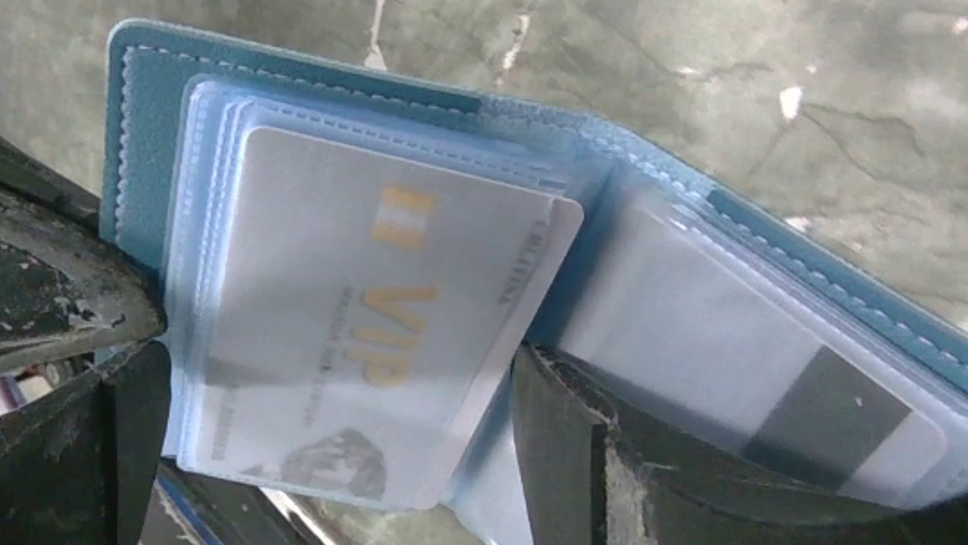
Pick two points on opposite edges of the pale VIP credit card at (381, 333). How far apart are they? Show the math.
Physical size ≈ 5.0 cm
Opposite edges: (210, 293), (496, 360)
Size in pixels = √((496 - 210)² + (360 - 293)²) = 294 px
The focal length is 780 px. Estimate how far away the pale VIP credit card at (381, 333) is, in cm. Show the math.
Distance = focal length × physical size / size in pixels = 780 × 5.0 / 294 = 13.3 cm
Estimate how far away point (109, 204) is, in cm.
13.4
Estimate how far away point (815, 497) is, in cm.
7.1
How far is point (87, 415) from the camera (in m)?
0.11
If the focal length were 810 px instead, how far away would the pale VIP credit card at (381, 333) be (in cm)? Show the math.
Distance = focal length × physical size / size in pixels = 810 × 5.0 / 294 = 13.8 cm
